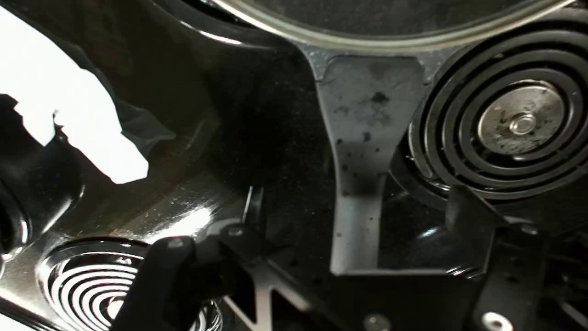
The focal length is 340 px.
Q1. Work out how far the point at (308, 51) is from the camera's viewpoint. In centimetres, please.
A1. About 15.9 cm from the camera.

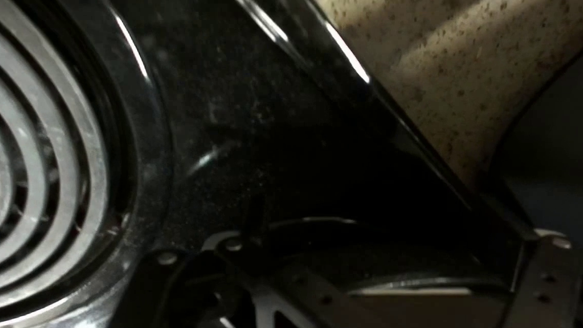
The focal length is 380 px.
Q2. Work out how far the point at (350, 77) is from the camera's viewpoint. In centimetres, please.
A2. About 16.9 cm from the camera.

